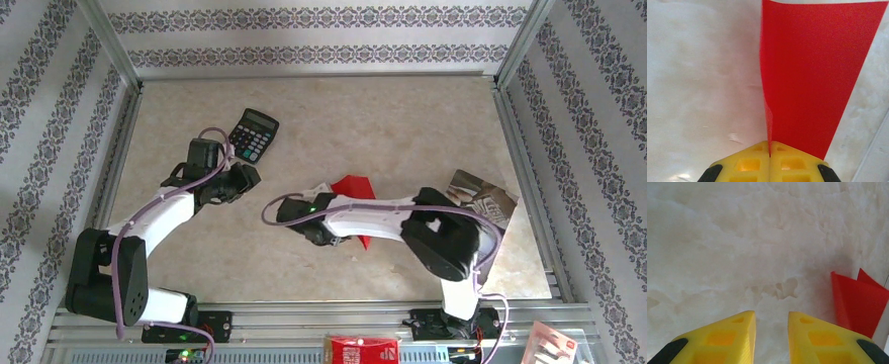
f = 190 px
(1) The paper located at (858, 302): how far in front of the fingers, along the direction the hand points? No need to be exact.
Solution: 5 inches.
(2) The paper located at (858, 302) left of the gripper? Write 1 for yes and 0 for no.
Solution: 0
